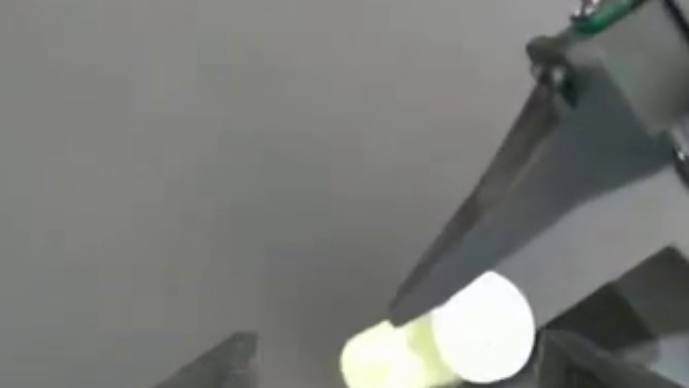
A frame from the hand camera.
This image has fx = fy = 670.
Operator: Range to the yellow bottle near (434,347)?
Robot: The yellow bottle near (434,347) appears at a camera distance of 6.6in.
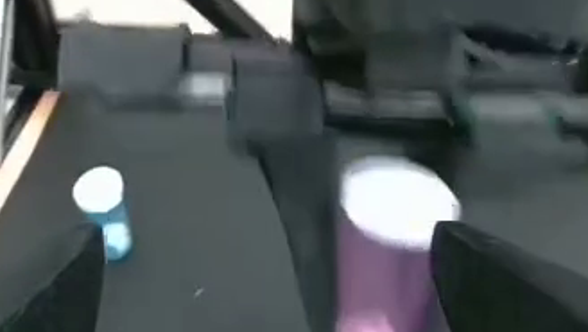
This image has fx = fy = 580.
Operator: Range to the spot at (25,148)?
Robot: The spot at (25,148) appears at a camera distance of 16.4in.
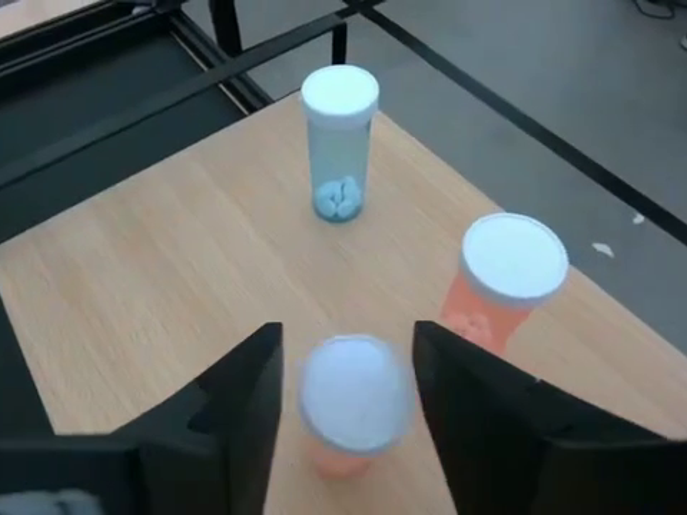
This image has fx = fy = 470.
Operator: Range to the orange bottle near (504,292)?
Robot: The orange bottle near (504,292) appears at a camera distance of 4.7in.
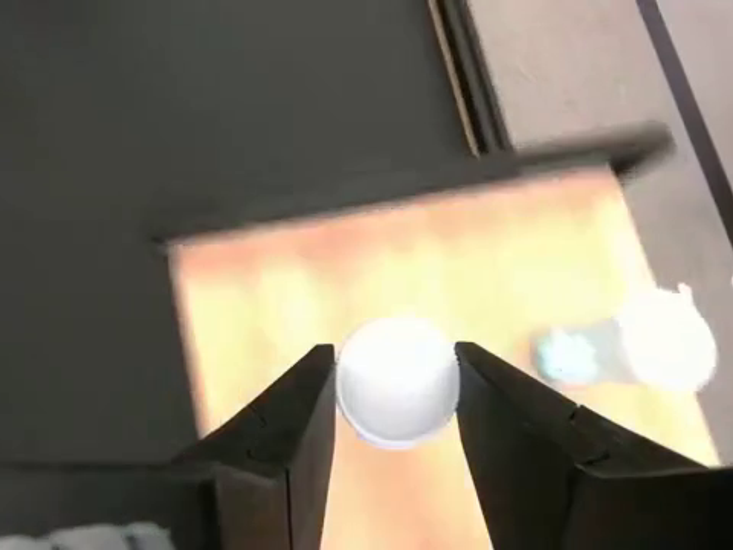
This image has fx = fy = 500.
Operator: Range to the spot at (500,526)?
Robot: The spot at (500,526) appears at a camera distance of 3.2in.
